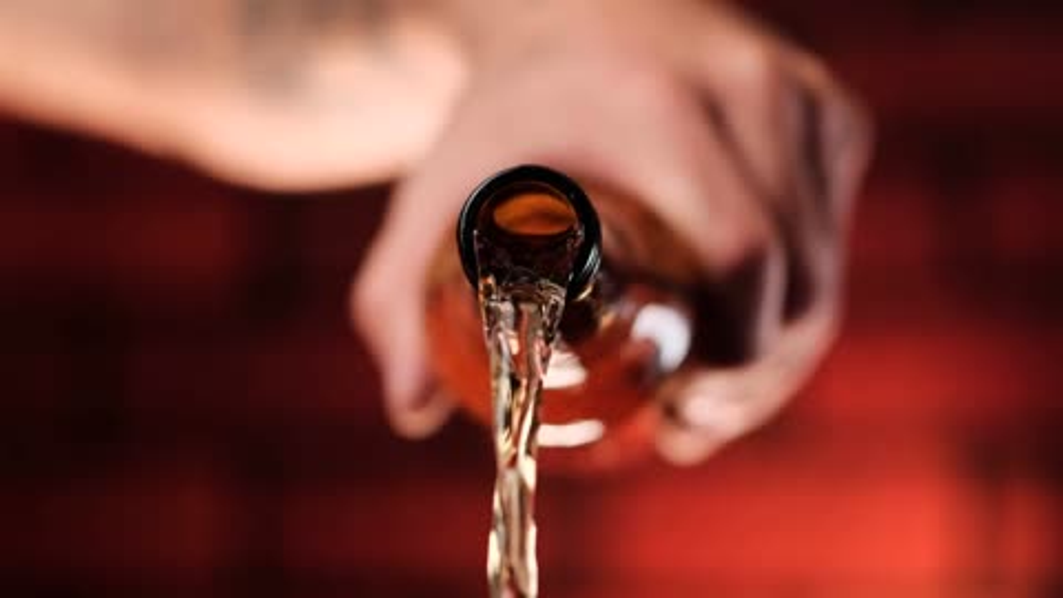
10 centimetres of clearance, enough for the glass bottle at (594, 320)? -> Yes
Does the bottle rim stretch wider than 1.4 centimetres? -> Yes
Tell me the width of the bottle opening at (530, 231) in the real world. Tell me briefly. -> Around 3.0 centimetres across.
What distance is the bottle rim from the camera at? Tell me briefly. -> 45.9 centimetres, roughly.
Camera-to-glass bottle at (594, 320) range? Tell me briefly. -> Roughly 50.5 centimetres from the viewpoint.
